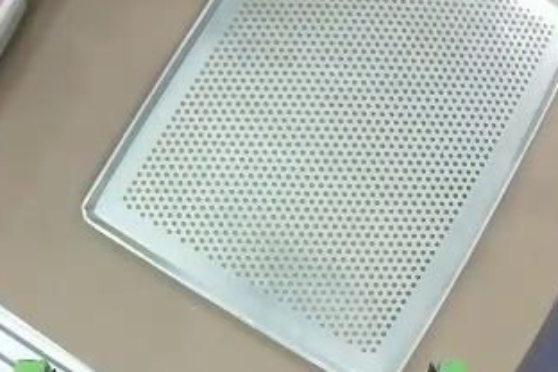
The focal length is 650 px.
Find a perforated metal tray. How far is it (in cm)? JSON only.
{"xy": [312, 170], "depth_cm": 55.1}
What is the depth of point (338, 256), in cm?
54.4
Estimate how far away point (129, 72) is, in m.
0.57
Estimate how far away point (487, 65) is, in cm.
54.8
